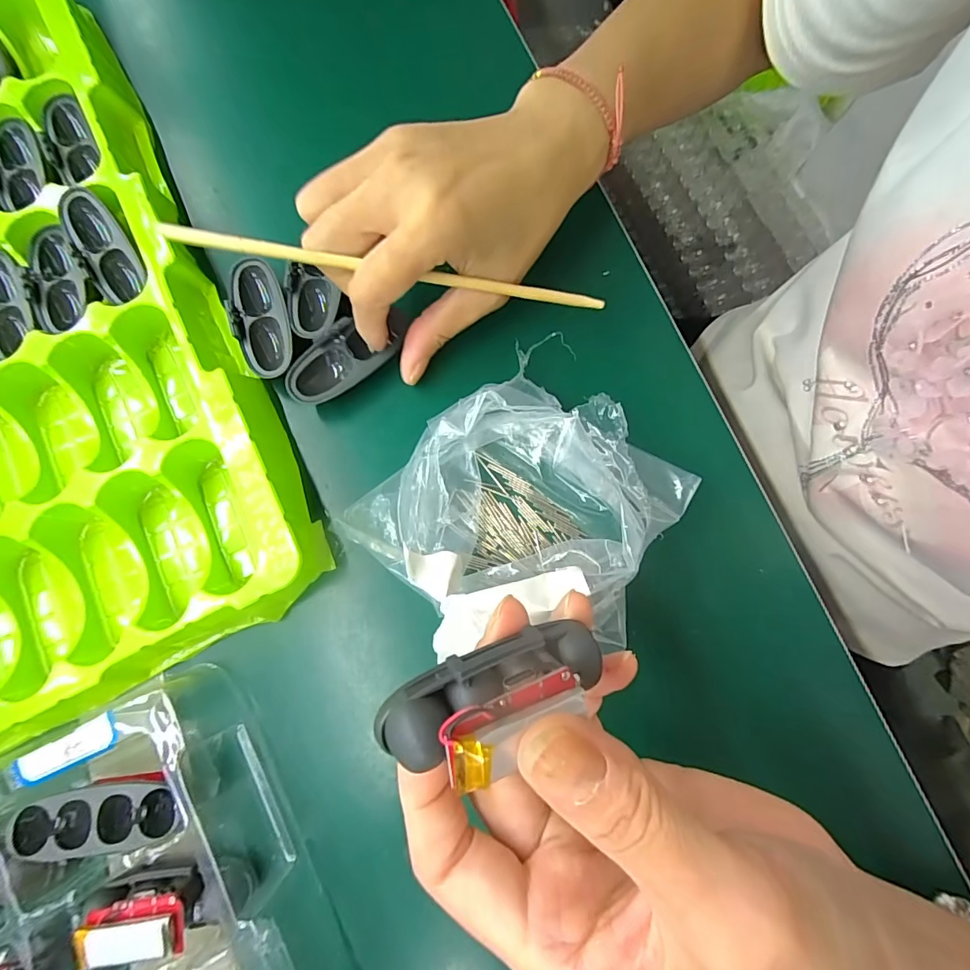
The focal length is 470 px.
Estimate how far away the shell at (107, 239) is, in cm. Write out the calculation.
Endpoints: (70, 188), (133, 300)
Real size ≈ 6.5 cm
Size in pixels = √((133 − 70)² + (300 − 188)²) = 129 px
Depth = focal length × real size / size in pixels = 470 × 6.5 / 129 = 23.7 cm
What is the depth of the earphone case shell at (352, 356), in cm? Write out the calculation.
Endpoints: (293, 399), (400, 310)
Real size ≈ 6.9 cm
Size in pixels = √((400 − 293)² + (399 − 310)²) = 139 px
Depth = focal length × real size / size in pixels = 470 × 6.9 / 139 = 23.3 cm
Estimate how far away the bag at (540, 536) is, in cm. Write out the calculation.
Endpoints: (640, 450), (438, 662)
Real size ≈ 13.1 cm
Size in pixels = √((640 − 438)² + (662 − 450)²) = 293 px
Depth = focal length × real size / size in pixels = 470 × 13.1 / 293 = 21.0 cm
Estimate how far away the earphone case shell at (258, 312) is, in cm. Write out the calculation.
Endpoints: (247, 258), (275, 378)
Real size ≈ 6.3 cm
Size in pixels = √((275 − 247)² + (378 − 258)²) = 123 px
Depth = focal length × real size / size in pixels = 470 × 6.3 / 123 = 24.1 cm
